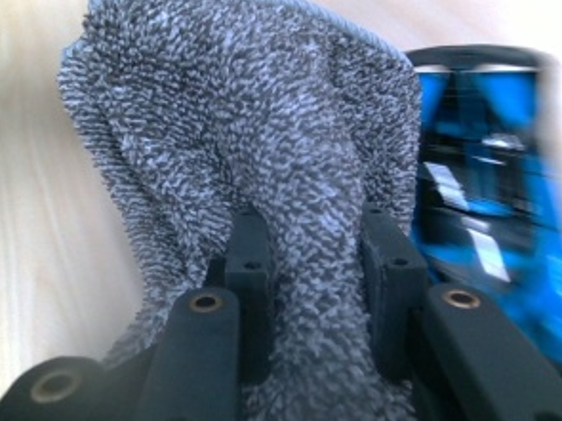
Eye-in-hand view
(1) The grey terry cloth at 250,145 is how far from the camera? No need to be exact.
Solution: 0.10 metres
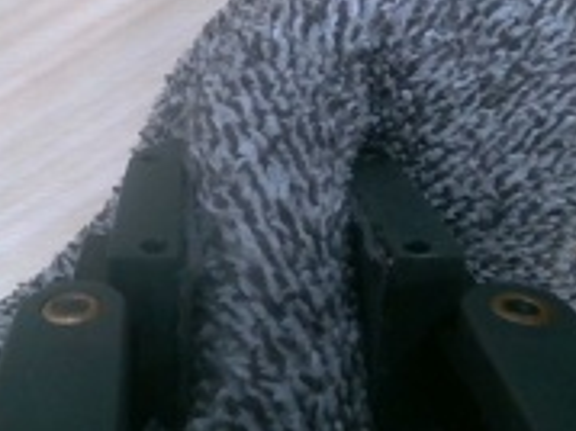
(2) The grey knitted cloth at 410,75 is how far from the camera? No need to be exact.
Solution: 0.08 metres
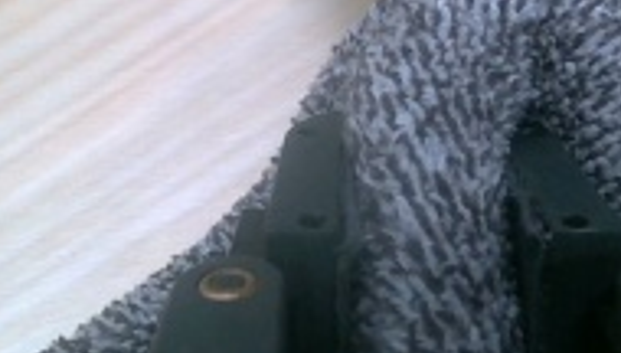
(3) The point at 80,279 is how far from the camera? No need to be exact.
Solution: 0.13 metres
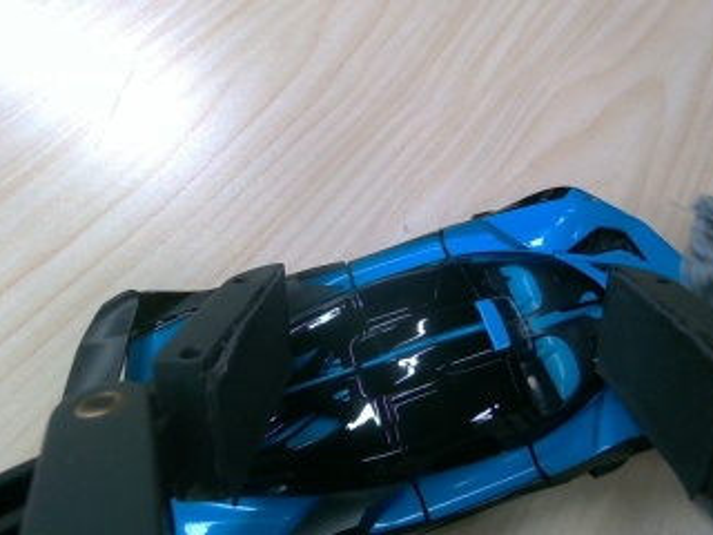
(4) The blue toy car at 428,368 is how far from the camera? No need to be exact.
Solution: 0.09 metres
